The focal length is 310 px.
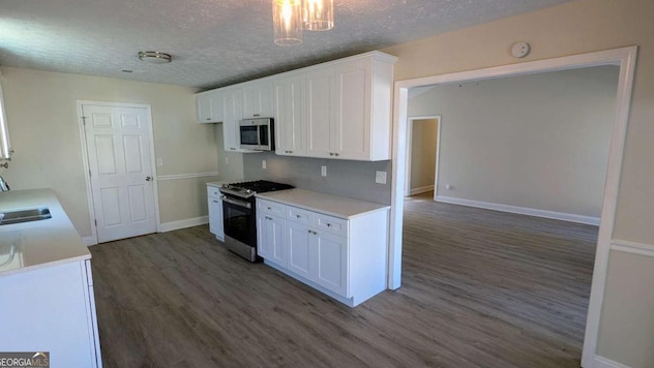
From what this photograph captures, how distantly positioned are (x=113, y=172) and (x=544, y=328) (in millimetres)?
5710

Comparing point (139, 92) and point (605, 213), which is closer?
point (605, 213)

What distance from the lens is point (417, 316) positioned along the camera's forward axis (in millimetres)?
2837

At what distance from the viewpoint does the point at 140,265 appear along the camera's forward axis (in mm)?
3971

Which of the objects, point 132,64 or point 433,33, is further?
point 132,64

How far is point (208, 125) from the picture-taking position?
5.75 metres

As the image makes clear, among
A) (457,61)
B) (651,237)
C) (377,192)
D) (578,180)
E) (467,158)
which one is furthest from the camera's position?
(467,158)

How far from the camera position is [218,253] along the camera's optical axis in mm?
4331

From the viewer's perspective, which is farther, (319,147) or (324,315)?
(319,147)

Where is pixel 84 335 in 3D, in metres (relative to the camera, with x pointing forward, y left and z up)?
(1.87, 1.45, -0.90)

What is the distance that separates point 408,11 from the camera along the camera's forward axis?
87.6 inches

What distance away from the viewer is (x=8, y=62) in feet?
11.9

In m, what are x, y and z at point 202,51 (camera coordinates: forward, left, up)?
(3.16, 1.26, 1.34)

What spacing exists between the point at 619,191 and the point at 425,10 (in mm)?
1726

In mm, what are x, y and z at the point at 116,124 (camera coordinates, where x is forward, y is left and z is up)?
(4751, 3189, 901)

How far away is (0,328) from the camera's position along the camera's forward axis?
164cm

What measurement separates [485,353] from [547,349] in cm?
49

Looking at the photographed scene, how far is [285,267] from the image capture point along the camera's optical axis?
11.7ft

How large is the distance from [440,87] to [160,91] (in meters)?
6.03

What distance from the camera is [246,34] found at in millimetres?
2674

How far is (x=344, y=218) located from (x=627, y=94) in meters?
2.09

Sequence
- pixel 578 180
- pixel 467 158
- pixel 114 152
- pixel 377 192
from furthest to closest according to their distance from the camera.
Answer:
pixel 467 158 → pixel 578 180 → pixel 114 152 → pixel 377 192

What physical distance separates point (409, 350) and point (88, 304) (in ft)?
7.16
